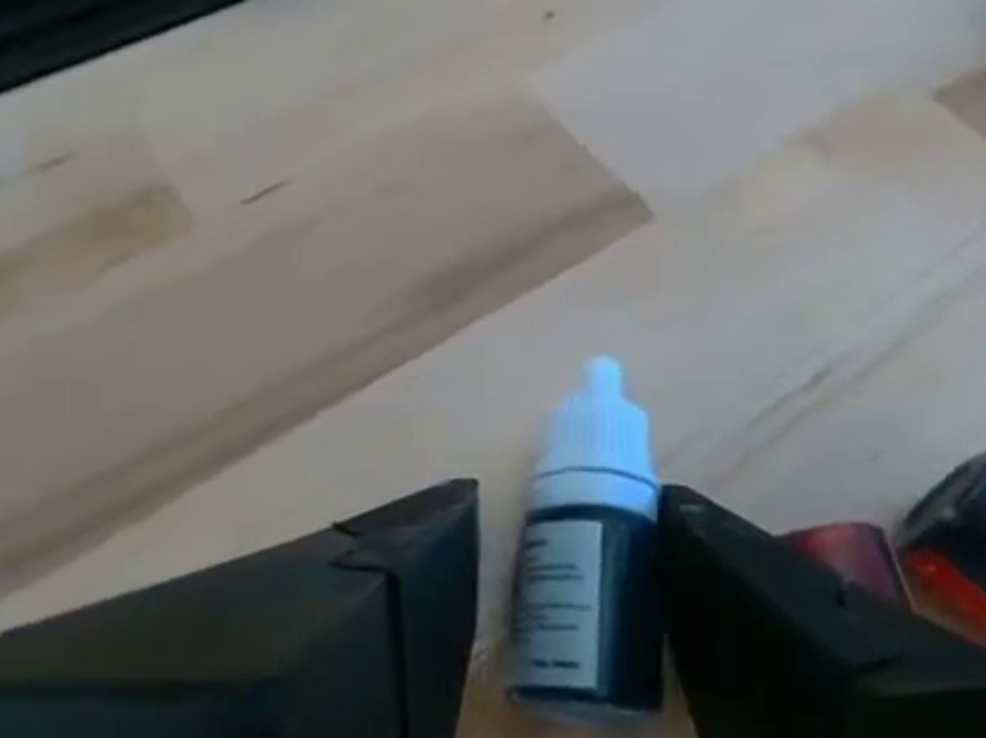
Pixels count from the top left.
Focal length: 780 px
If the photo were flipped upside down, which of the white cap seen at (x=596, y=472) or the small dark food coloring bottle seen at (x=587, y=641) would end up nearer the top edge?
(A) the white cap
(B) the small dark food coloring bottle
(B)

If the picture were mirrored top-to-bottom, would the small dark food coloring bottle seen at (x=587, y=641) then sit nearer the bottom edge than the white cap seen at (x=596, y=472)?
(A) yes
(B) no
(B)

